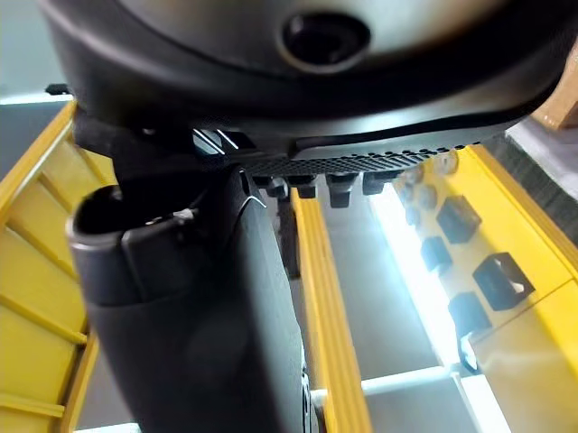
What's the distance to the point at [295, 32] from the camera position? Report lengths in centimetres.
4.5 centimetres.
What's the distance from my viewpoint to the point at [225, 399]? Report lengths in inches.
2.5 inches.
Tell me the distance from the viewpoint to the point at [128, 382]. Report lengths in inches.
2.4 inches.
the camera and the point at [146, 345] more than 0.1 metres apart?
No.
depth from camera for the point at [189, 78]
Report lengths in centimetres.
5.0 centimetres.
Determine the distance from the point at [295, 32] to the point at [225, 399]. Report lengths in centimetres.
7.7 centimetres.
